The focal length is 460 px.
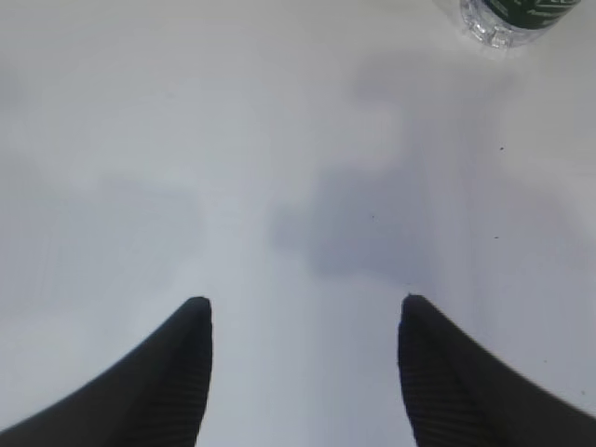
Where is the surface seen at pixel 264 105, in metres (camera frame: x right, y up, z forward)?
(-0.020, 0.062, 0.278)

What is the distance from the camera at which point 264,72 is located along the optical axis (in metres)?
0.28

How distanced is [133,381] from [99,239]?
0.641ft

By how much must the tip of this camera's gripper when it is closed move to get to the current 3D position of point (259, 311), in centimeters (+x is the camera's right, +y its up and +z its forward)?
(-2.4, -2.7, 13.8)

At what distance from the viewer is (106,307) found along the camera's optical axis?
25.1cm

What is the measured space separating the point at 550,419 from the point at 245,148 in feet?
0.74

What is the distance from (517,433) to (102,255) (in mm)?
236

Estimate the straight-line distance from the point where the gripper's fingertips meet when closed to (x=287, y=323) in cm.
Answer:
14.3

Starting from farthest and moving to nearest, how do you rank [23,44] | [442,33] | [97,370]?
[442,33], [23,44], [97,370]

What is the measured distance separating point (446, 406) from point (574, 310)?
0.24m

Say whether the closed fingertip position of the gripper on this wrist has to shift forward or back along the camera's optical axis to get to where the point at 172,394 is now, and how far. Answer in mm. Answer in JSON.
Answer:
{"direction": "back", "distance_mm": 33}

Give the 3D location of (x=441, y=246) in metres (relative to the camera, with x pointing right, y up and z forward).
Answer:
(0.086, -0.023, 0.276)

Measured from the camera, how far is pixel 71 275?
0.25 metres

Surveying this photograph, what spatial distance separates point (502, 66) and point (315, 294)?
0.624ft

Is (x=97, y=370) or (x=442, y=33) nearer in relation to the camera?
(x=97, y=370)

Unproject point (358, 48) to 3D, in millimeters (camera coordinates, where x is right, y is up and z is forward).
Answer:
(38, 101, 290)

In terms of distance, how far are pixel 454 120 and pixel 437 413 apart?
0.754 feet

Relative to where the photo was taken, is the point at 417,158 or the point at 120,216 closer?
the point at 120,216

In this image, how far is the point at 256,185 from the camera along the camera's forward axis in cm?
27.0

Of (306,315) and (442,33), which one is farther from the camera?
(442,33)

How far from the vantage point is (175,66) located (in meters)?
0.28

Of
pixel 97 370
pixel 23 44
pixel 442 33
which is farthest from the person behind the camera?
pixel 442 33

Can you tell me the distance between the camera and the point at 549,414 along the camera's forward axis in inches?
2.71

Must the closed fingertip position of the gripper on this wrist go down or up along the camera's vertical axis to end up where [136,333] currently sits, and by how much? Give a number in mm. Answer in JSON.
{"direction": "down", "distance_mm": 36}

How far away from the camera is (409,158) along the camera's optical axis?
28.2 cm

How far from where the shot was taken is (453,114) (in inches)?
11.42

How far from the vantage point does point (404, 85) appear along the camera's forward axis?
0.950ft
